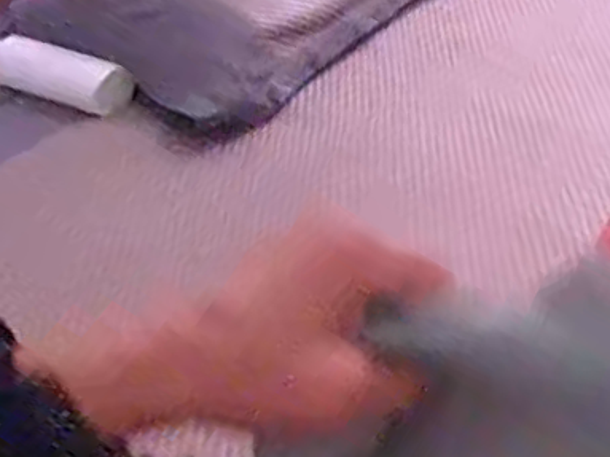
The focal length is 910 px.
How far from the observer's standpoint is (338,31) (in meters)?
1.134

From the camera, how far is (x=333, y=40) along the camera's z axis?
1.131 m

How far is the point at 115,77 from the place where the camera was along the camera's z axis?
1.118 m

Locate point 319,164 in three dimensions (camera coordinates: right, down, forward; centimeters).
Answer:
(2.1, -8.1, 117.3)

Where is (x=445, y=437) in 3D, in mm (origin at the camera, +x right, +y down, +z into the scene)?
(60, 88, 386)

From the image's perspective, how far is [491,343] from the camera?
368 millimetres

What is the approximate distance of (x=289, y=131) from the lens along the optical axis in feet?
3.710

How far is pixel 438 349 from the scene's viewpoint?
359 millimetres

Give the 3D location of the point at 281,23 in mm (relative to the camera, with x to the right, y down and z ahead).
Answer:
(-27, -250, 1120)

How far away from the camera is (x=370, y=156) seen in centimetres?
119.4

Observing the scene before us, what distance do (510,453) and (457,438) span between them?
27mm

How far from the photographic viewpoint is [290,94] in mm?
1111

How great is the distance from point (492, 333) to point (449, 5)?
930 millimetres

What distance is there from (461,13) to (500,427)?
3.013 ft

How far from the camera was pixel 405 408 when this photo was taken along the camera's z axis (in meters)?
0.373
